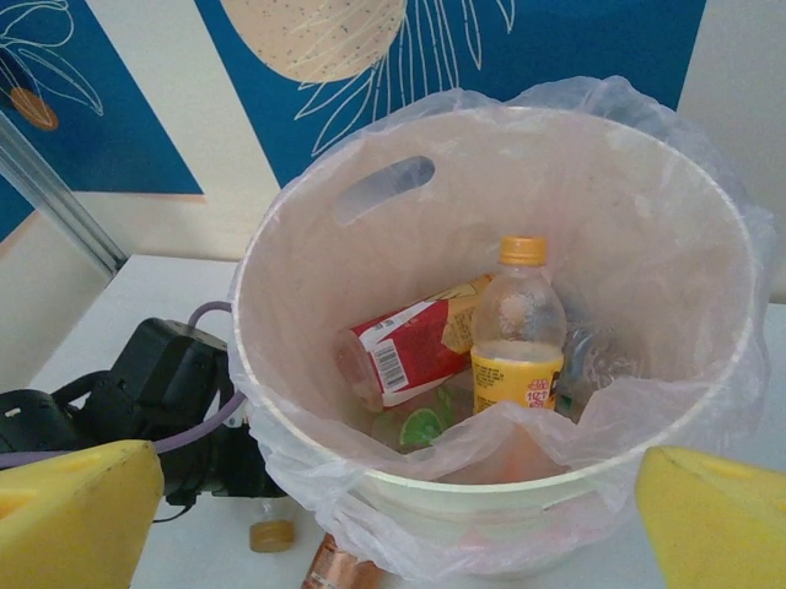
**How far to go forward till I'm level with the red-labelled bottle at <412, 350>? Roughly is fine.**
Roughly 22 cm ahead of the tips.

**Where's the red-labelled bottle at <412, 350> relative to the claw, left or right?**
My answer: right.

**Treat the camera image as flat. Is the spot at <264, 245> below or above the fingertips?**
In the camera image, the spot at <264, 245> is above the fingertips.

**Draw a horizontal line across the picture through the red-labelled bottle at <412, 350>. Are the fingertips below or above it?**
The fingertips appear below the red-labelled bottle at <412, 350> in the picture.

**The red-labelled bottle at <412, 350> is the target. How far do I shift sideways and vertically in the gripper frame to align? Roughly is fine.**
You'd move 1 cm right and 12 cm down.

